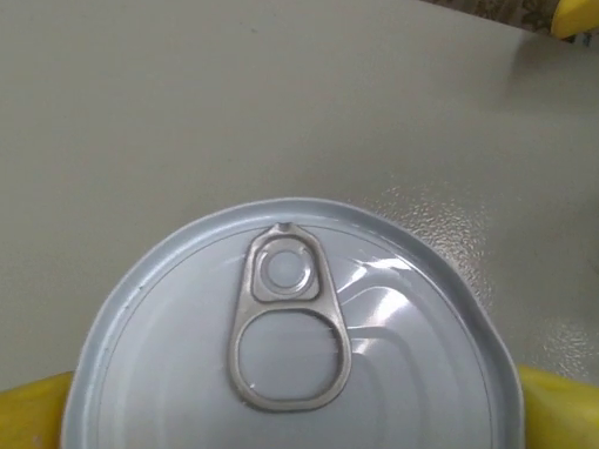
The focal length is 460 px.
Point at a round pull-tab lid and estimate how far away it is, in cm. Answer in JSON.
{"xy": [289, 374], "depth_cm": 7.7}
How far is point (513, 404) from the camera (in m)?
0.08
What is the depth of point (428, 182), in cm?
15.4
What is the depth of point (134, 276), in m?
0.08
